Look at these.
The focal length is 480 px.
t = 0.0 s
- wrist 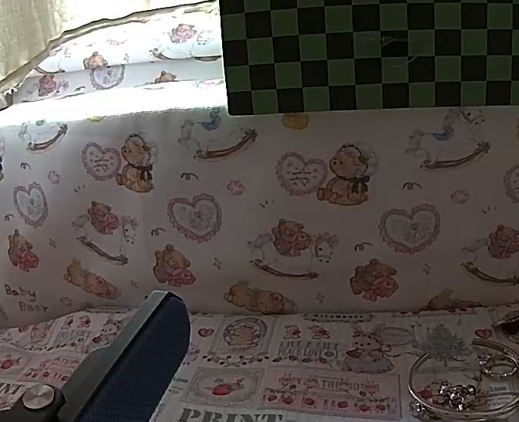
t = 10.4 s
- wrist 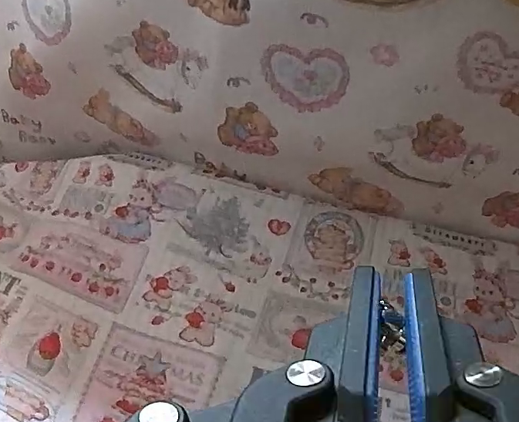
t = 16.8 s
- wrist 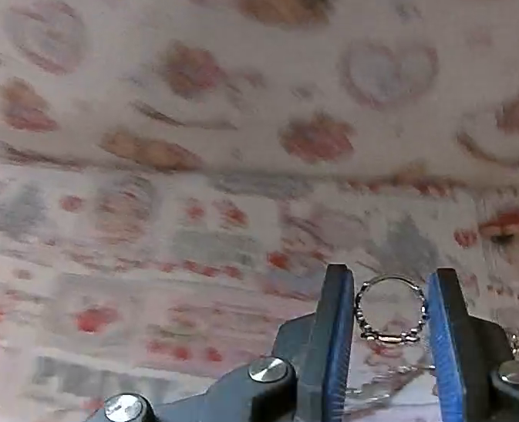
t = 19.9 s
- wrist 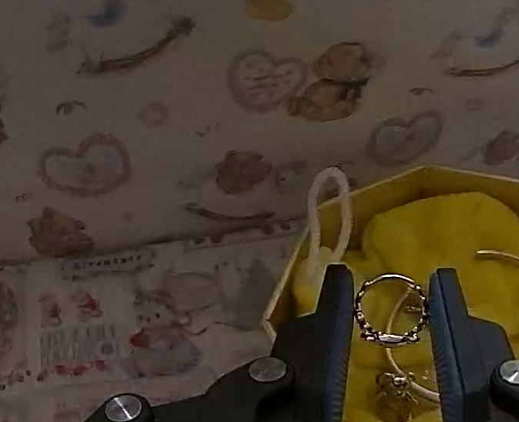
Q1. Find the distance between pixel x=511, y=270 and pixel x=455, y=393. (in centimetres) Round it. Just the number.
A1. 11

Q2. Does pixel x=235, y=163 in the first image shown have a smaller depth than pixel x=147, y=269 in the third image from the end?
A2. no

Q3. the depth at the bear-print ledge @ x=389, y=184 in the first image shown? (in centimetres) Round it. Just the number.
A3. 26

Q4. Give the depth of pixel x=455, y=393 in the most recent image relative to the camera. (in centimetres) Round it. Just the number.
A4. 7

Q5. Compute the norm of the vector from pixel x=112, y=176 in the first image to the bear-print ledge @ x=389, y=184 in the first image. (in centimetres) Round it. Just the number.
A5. 18

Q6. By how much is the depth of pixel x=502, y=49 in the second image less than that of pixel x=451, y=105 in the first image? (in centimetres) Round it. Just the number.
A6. 7

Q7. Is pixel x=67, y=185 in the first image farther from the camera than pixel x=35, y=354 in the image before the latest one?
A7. yes

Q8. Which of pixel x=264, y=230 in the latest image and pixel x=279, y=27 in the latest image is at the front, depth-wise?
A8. pixel x=279, y=27 in the latest image

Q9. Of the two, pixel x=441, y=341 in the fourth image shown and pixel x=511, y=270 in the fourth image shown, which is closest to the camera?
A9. pixel x=441, y=341 in the fourth image shown

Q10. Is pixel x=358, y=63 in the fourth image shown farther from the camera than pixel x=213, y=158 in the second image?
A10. no

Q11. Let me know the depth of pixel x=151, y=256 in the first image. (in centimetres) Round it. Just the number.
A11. 32

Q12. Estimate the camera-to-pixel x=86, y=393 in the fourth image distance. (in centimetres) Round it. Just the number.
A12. 16

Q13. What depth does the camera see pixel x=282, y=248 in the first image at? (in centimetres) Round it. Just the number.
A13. 29

